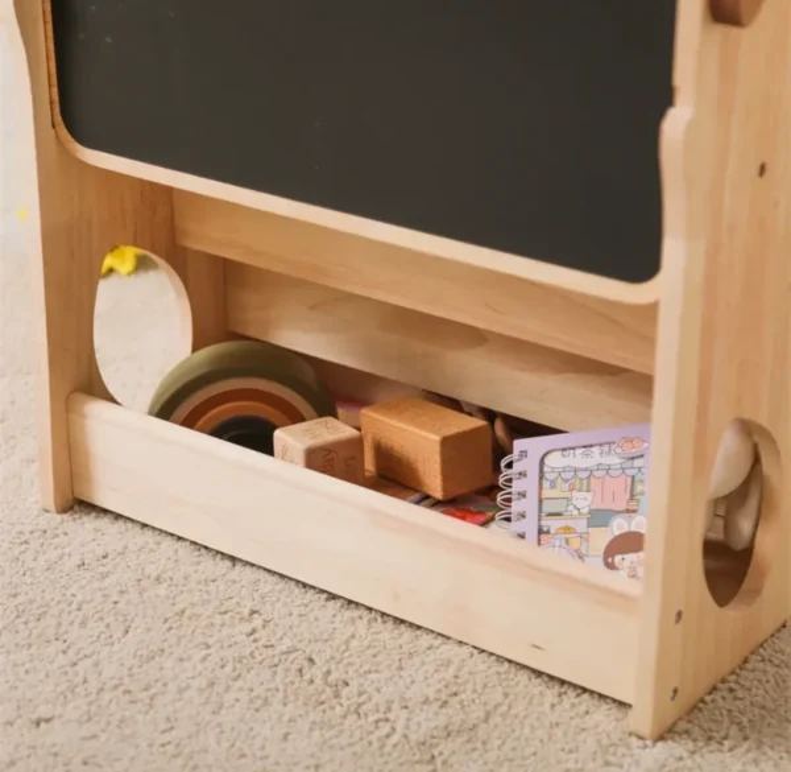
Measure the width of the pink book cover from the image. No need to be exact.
0.1 m
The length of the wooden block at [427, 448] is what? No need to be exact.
0.1 m
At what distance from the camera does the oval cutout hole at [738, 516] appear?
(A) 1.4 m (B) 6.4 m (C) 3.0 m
(A)
